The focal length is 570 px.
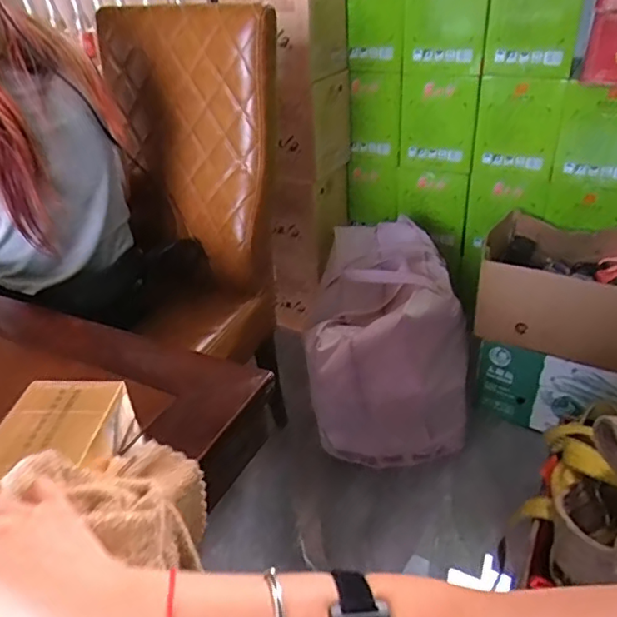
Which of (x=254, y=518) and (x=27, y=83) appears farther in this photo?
(x=254, y=518)

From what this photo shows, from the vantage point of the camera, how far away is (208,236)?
1.20 metres

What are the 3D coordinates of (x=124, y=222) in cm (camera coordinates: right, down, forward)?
(-34.9, -16.3, 107.9)

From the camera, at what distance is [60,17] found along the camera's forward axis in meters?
1.99

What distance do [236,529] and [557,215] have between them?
1.15 metres

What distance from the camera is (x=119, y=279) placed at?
3.502 feet

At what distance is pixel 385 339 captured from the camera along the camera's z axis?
1.15 m

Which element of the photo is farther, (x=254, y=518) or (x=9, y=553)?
(x=254, y=518)

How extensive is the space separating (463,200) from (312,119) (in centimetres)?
49.7

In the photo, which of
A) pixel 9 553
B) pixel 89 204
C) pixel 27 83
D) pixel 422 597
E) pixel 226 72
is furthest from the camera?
pixel 226 72

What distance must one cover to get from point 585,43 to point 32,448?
1411 millimetres

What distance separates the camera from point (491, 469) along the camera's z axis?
59.03 inches

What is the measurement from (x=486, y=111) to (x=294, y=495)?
45.01 inches

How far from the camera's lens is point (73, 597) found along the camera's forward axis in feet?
1.01

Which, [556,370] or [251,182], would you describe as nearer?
[251,182]

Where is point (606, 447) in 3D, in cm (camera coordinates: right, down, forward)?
(45.4, 21.2, 86.7)

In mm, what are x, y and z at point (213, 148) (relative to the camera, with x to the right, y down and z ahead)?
(-193, -324, 1152)

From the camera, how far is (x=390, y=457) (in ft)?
4.40

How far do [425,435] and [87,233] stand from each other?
84.0cm

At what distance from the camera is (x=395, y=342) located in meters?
1.17

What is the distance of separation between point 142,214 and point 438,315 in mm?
664

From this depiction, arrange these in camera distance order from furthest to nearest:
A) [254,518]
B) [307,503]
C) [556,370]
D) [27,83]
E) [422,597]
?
[307,503] → [556,370] → [254,518] → [27,83] → [422,597]

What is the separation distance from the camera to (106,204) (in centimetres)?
100.7
